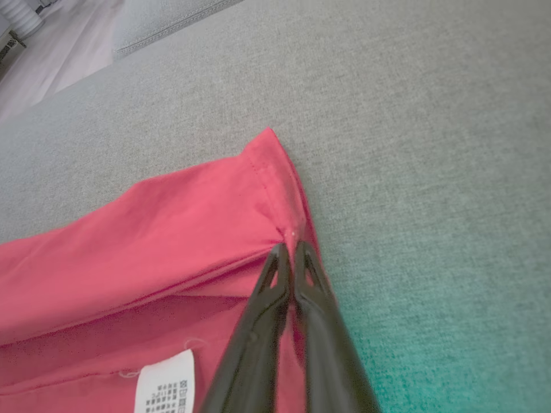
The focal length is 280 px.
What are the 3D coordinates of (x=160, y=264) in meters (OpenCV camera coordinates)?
(-0.056, 0.029, 0.140)

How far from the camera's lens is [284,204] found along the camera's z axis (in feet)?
0.43

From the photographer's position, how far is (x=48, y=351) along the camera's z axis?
0.15 m

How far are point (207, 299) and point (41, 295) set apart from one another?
0.10 m

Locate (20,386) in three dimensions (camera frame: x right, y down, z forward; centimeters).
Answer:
(-13.5, 9.5, 14.2)

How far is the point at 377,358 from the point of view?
101 millimetres

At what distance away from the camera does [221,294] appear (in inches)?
4.95

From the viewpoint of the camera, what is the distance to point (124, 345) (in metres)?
0.13

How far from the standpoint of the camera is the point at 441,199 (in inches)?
4.73

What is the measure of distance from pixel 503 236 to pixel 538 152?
4.4cm

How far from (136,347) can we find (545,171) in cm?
19.7

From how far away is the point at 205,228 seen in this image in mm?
144

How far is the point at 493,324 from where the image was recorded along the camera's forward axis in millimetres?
92

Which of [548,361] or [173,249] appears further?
[173,249]

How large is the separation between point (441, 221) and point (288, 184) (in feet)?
0.23

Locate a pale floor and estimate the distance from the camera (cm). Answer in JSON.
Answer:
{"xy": [53, 57], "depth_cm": 194.2}

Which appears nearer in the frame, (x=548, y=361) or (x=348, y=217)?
(x=548, y=361)

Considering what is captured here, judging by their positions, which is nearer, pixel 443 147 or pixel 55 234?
pixel 443 147
